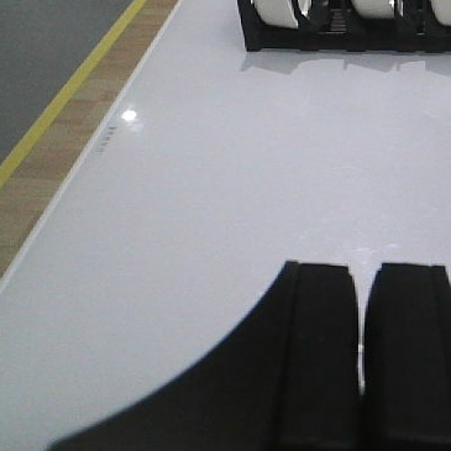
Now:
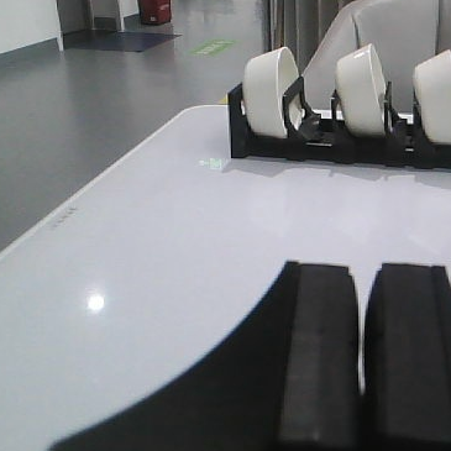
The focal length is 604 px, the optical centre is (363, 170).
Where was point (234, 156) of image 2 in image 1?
[248, 49]
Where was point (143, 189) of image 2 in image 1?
[170, 98]
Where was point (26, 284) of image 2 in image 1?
[91, 217]
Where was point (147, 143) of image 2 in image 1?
[163, 36]
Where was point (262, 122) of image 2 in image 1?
[272, 14]
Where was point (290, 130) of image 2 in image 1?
[301, 20]
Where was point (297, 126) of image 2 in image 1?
[306, 12]
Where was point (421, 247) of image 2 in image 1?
[432, 153]
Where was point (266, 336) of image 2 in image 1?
on the gripper
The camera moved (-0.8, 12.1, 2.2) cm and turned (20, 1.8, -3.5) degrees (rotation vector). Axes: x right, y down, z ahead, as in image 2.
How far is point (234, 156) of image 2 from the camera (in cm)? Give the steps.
Same point in image 1: (248, 49)
Lens distortion: small
Without the rotation = (248, 49) rotated by (-20, -1.8, 3.5) degrees = (230, 255)
Disparity in y = 255 - 156 = 99 px
Pixels from centre = 255 - 170 = 85 px
Depth = (focal length · move down - pixels from centre · move ahead) / disparity = (604 · 12.1 - 85 · 2.2) / 99 = (7308.4 - 187) / 99 = 7121.4 / 99 = 71.9 cm
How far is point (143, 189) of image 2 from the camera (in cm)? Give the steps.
Same point in image 1: (170, 98)
Lens distortion: small
Without the rotation = (170, 98) rotated by (-20, -1.8, 3.5) degrees = (144, 299)
Disparity in y = 299 - 189 = 110 px
Pixels from centre = 299 - 170 = 129 px
Depth = (focal length · move down - pixels from centre · move ahead) / disparity = (604 · 12.1 - 129 · 2.2) / 110 = (7308.4 - 283.8) / 110 = 7024.6 / 110 = 63.9 cm
